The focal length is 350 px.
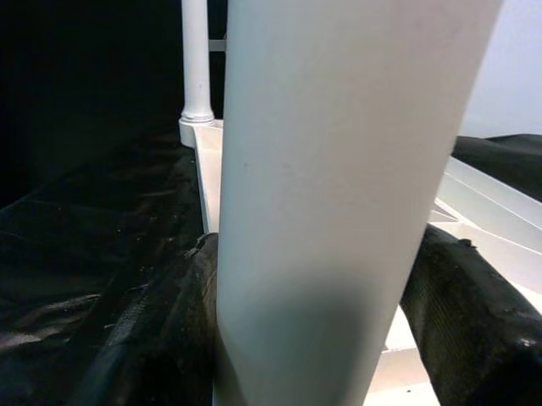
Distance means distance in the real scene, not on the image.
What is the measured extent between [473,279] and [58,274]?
277mm

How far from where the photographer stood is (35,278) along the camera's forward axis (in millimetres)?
248

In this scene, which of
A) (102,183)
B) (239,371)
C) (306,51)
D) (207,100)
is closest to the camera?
(306,51)

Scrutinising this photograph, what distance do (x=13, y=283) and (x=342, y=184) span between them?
27.6 centimetres

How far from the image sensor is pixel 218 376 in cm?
7.7

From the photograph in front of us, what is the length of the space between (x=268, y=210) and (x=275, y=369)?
0.112 ft

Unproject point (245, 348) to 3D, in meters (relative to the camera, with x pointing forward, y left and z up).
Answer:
(0.071, 0.006, -0.030)

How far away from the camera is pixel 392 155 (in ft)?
0.186

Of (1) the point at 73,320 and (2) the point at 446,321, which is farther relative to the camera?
(1) the point at 73,320

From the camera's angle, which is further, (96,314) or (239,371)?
(96,314)

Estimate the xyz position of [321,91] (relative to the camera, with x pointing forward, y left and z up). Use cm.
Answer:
(5.3, -0.7, 1.7)

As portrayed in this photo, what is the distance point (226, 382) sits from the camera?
7.6 cm

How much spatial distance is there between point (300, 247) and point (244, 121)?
0.024 metres

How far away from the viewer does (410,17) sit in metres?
0.050

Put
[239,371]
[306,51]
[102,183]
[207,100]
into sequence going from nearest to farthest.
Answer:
[306,51] < [239,371] < [102,183] < [207,100]

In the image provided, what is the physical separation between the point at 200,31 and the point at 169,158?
18.7cm

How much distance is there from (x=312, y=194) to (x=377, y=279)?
22mm

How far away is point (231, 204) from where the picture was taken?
66mm

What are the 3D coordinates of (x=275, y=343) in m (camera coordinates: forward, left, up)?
(0.068, 0.000, -0.028)

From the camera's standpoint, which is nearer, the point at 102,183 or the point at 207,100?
the point at 102,183

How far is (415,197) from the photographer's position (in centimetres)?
6.1

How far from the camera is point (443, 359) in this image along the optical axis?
68 mm

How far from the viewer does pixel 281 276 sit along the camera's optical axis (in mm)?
63
